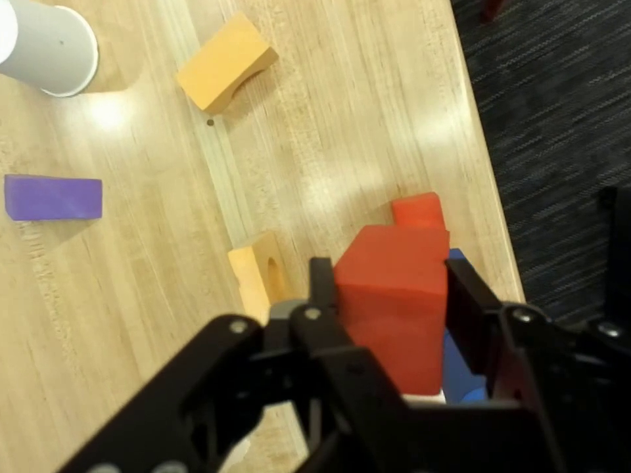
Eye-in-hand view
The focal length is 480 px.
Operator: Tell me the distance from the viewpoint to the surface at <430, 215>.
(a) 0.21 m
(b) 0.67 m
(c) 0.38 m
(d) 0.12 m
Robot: c
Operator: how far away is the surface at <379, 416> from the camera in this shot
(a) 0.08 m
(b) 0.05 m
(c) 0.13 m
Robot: a
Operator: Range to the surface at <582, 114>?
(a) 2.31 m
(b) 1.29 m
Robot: b
